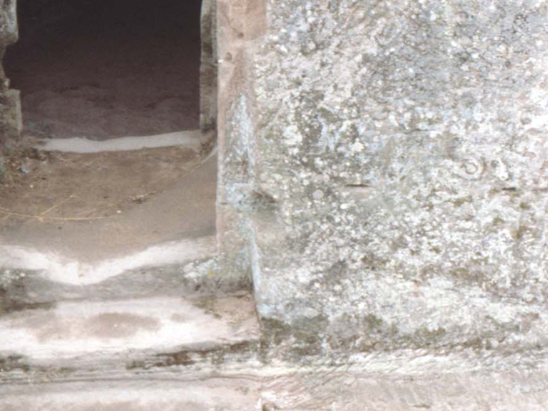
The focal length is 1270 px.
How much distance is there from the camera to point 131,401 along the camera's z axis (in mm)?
4395

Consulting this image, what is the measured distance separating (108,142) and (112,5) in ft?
9.48

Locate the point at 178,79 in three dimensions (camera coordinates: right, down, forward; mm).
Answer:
(-517, -688, 7017)

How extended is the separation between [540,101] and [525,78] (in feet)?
0.31

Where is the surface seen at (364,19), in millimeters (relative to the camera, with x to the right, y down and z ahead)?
(282, -578, 3947)

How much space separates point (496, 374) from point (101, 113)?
274 centimetres

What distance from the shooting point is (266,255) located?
14.2ft

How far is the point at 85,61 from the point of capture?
731 centimetres

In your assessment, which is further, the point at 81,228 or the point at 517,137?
the point at 81,228

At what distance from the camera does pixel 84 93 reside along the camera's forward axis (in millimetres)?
6682

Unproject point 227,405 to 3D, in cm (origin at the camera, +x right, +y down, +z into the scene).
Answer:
(-16, 68, 436)

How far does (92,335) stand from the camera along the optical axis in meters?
4.46

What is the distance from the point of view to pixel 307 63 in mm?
4014

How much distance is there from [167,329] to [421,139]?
1.13m

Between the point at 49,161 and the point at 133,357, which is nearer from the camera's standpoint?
the point at 133,357

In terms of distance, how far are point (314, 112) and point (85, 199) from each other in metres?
1.41

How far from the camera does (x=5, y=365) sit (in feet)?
14.5

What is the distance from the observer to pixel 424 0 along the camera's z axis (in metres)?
3.92

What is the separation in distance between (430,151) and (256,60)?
0.64m

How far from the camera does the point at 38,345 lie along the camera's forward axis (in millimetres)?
4428

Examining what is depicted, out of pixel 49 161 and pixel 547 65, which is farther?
pixel 49 161
